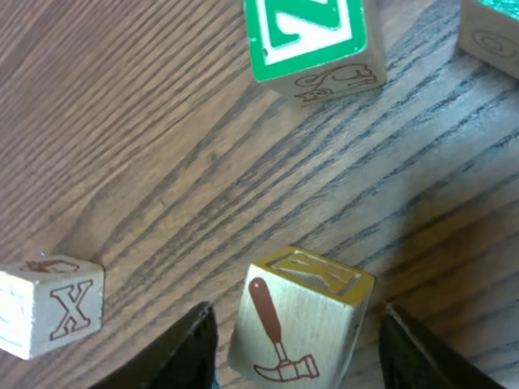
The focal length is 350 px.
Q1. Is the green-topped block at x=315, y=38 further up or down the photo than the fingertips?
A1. The green-topped block at x=315, y=38 is further up in the photo.

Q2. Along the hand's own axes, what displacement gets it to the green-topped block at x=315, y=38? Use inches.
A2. The gripper should go 0.2 inches to the right, 2.8 inches up and 0.8 inches forward.

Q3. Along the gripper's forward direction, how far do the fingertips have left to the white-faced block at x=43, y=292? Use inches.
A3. That'd be 1.2 inches.

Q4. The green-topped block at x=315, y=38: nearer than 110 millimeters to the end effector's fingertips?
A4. yes

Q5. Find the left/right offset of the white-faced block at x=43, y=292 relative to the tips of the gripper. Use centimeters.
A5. I'd say 9.5 centimeters to the left.

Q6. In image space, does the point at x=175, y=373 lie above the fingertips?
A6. No.

